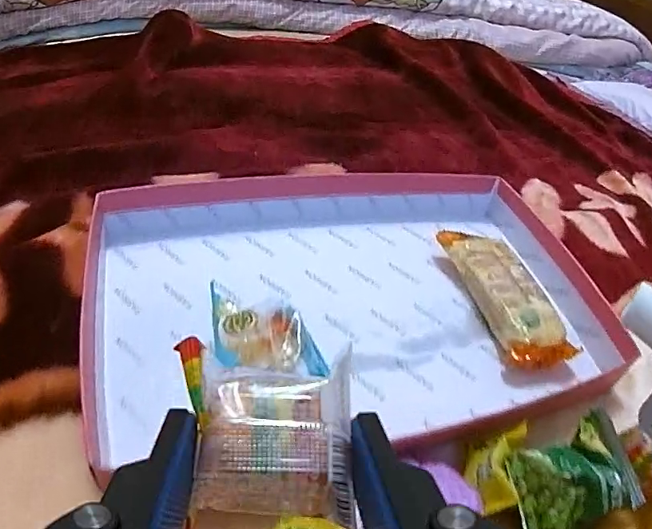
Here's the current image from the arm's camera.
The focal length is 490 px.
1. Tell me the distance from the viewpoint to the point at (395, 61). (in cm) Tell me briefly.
From the viewpoint of this photo, the point at (395, 61) is 72.0 cm away.
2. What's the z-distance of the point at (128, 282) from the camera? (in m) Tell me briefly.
The camera sees the point at (128, 282) at a depth of 0.250 m.
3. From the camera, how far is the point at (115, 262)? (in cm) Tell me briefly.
The distance between the lens and the point at (115, 262) is 26.1 cm.
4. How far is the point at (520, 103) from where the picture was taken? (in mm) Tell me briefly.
The range from the camera to the point at (520, 103) is 632 mm.
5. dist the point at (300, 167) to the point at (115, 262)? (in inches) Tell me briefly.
The real-world distance between the point at (300, 167) and the point at (115, 262) is approximately 6.4 in.
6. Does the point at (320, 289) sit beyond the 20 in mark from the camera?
no
